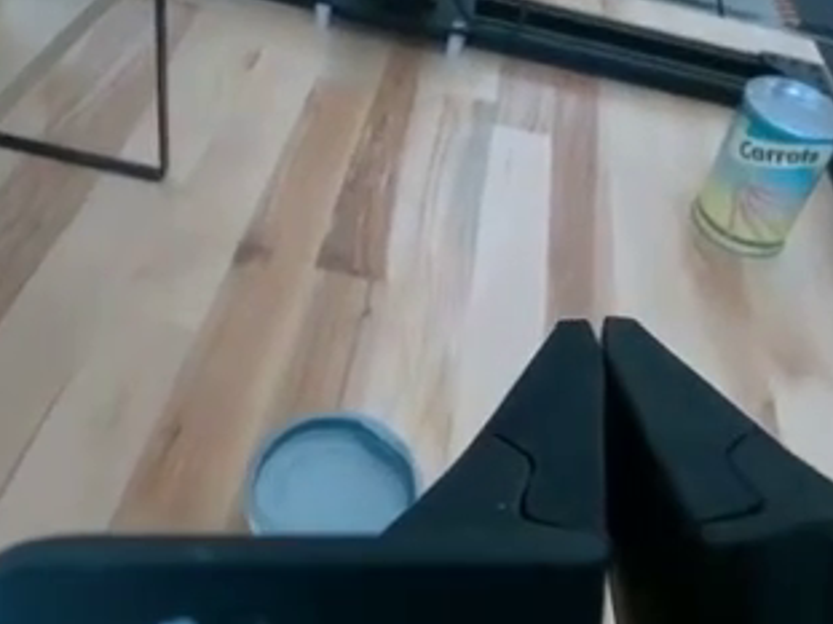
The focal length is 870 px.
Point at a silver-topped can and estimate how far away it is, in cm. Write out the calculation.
Position in the image: (791, 119)
Edge pixels: (727, 247), (807, 87)
Size in pixels = sqrt((807 - 727)^2 + (247 - 87)^2) = 179 px
Real size ≈ 11.6 cm
Depth = focal length * real size / size in pixels = 870 * 11.6 / 179 = 56.4 cm
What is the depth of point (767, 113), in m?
0.536
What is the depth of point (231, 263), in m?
0.471
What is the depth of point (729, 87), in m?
0.738
